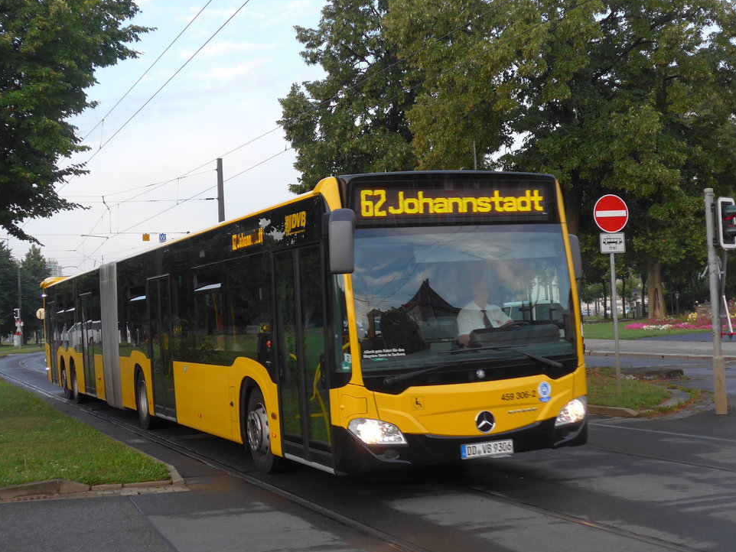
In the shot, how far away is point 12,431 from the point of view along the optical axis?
1405 centimetres

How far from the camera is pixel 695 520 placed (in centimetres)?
691

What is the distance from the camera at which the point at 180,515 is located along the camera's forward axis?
26.1 ft

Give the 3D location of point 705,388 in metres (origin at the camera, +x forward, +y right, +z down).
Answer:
(17.17, 6.17, 2.05)

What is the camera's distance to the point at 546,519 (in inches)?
281

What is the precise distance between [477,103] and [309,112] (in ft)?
43.2

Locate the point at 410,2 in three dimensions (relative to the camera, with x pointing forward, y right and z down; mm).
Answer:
(21160, 964, -6211)

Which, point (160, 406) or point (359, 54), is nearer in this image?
point (160, 406)

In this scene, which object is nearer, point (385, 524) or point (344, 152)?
point (385, 524)

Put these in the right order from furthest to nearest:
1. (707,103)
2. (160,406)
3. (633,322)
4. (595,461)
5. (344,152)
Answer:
1. (633,322)
2. (344,152)
3. (707,103)
4. (160,406)
5. (595,461)

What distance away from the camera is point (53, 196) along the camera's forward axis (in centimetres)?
1747

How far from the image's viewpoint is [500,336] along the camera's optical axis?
802cm

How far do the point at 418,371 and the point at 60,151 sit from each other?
10028mm

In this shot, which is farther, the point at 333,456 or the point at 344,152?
the point at 344,152

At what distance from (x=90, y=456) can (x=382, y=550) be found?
5.55m

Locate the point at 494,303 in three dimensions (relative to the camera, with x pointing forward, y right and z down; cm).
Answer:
(803, 109, 23)

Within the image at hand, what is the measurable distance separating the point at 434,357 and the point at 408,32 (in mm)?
14416

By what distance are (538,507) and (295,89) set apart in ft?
85.5

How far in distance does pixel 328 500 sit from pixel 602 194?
12.6 m

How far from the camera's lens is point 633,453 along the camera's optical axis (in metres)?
10.1

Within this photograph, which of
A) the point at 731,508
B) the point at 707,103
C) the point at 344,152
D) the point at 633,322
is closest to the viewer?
the point at 731,508

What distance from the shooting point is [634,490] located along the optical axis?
8125 mm

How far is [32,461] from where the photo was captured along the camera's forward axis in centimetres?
1057
